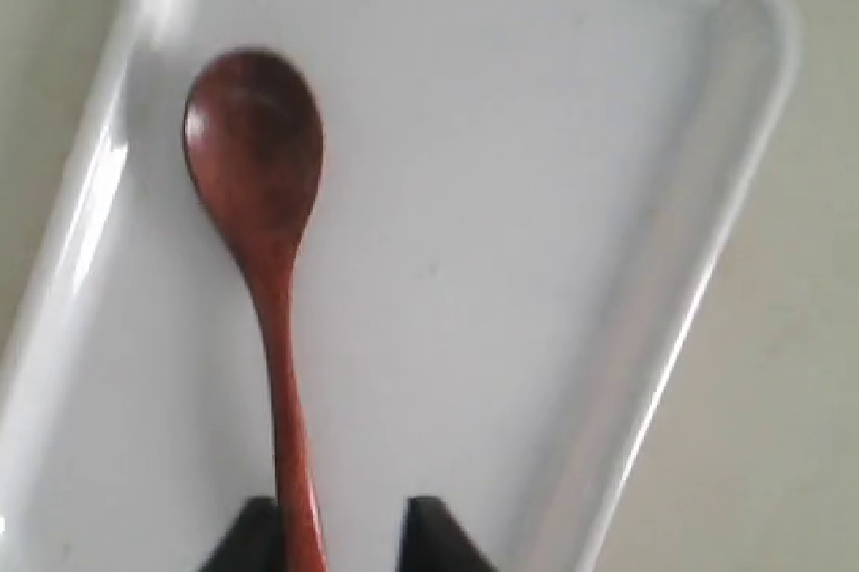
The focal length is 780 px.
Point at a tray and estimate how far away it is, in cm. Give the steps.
Pixel: (511, 237)
Opposite edges: (59, 199), (660, 397)
Size in pixels = √((660 - 59)² + (397 - 199)²) = 633 px
Actual size ≈ 20.0 cm
Distance = focal length × actual size / size in pixels = 780 × 20.0 / 633 = 24.6 cm
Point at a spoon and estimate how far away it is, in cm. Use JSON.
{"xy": [271, 285], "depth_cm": 24.0}
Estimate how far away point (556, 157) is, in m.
0.250
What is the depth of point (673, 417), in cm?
26.1
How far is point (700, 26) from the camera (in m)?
0.247
